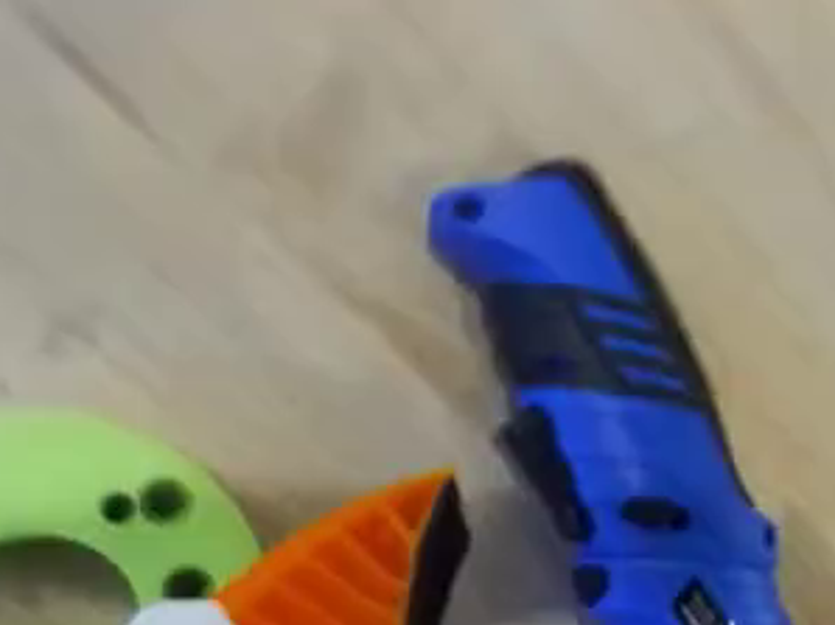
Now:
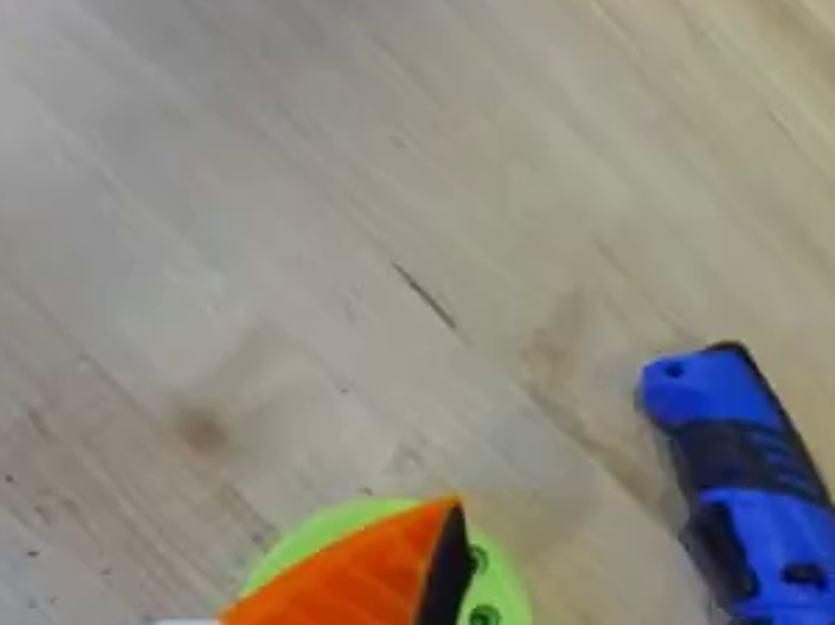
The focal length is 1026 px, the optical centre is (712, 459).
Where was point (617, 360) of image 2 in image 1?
[407, 180]
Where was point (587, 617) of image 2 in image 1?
hidden
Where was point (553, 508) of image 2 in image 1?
[311, 403]
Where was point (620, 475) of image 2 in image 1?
[415, 351]
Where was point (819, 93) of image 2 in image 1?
out of view
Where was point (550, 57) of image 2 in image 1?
out of view
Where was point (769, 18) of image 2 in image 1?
out of view
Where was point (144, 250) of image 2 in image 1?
out of view
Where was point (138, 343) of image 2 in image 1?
out of view
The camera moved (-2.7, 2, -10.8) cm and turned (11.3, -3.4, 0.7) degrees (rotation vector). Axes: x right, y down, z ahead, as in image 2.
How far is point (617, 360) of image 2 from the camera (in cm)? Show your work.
Match in image 1: (407, 180)
Lens distortion: small
Corrected for the turn = (407, 180) rotated by (-11.3, 3.4, -0.7) degrees = (479, 395)
Shift in x = 479 - 617 = -138 px
Pixels from centre = 479 - 712 = -233 px
Depth = (focal length * move right - pixels from centre * move ahead) / shift = (1026 * (-2.7) - (-233) * (-10.8)) / (-138) = (-2770.2 - 2516.4) / (-138) = -5286.6 / (-138) = 38.3 cm
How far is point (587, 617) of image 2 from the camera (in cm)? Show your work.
Match in image 1: hidden, so can't triangulate
Estimated depth ~ 35.7 cm
